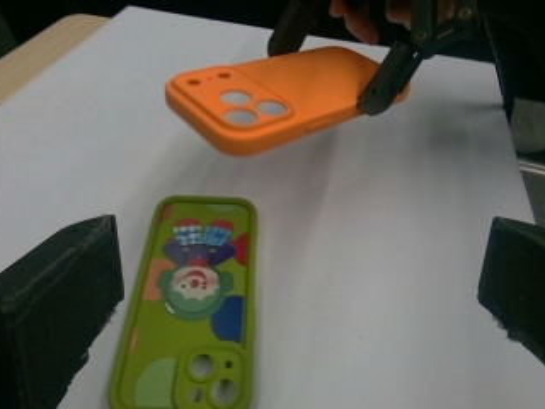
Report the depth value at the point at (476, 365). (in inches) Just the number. 8.9
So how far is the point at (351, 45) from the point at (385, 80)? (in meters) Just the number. 0.316
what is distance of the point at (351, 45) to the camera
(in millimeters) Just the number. 484
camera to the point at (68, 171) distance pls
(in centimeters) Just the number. 30.5
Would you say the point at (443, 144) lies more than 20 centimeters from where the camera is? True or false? true
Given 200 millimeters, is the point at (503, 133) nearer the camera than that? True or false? false
